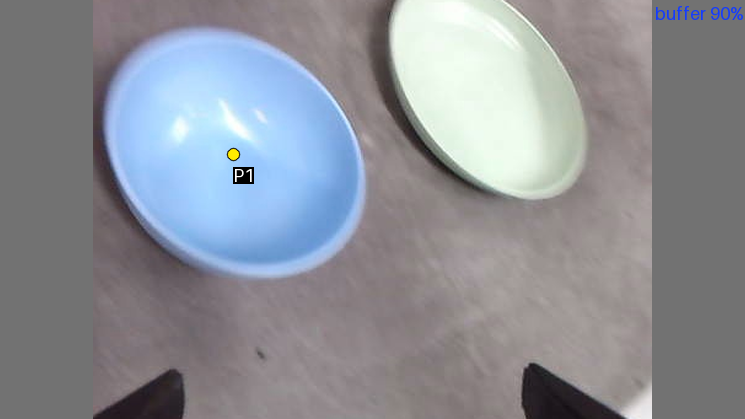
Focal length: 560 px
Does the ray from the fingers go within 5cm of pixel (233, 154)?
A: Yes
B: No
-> B
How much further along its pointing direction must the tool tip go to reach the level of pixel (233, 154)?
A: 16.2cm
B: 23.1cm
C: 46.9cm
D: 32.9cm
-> B
